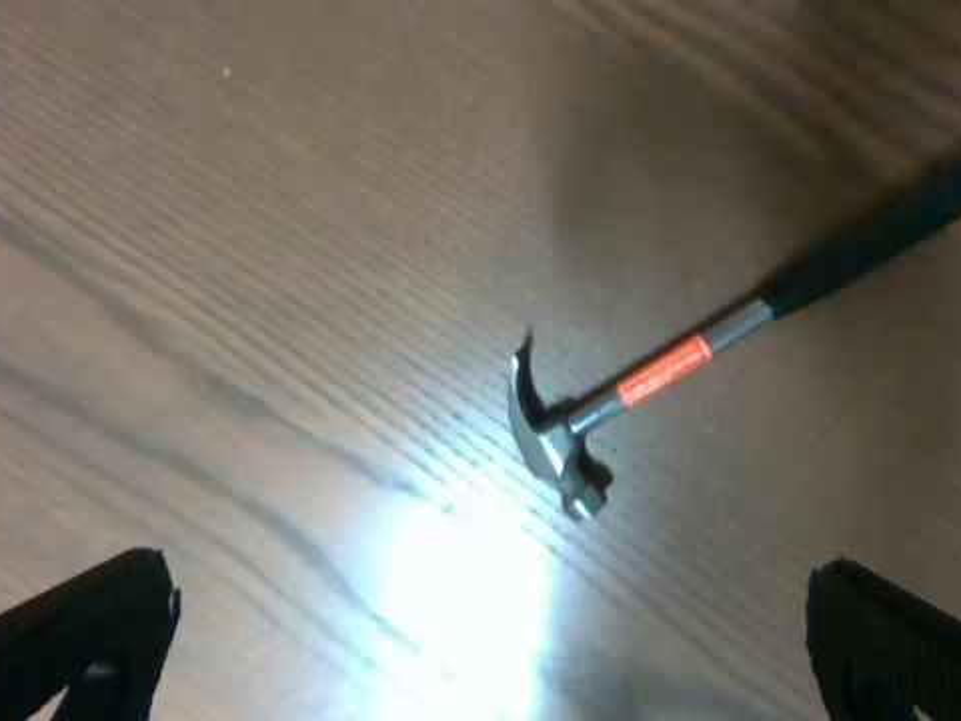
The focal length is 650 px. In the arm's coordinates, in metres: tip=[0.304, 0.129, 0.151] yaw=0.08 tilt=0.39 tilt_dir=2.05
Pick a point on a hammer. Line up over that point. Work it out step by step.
Hammer: at (549, 429)
Going straight down, the gripper lands at: (556, 412)
Offset right in the image: about -0.002 m
Offset up in the image: about -0.006 m
Image right, in the arm's axes = (cos(yaw), sin(yaw)) = (cos(0.08), sin(0.08)) = (0.997, 0.080)
Image up, in the arm's axes = (-sin(yaw), cos(yaw)) = (-0.080, 0.997)
Move = offset right * image right + offset up * image up = -0.002 * (0.997, 0.080) + (-0.006) * (-0.080, 0.997) = (-0.002, -0.006) m
New position = tip + move = (0.304, 0.129) + (-0.002, -0.006) = (0.302, 0.123) m
Distance to move = sqrt((-0.002)^2 + (-0.006)^2) = 0.006 m
Lined up to begin with (within 0.02 m)? 0.006 < 0.02, so yes
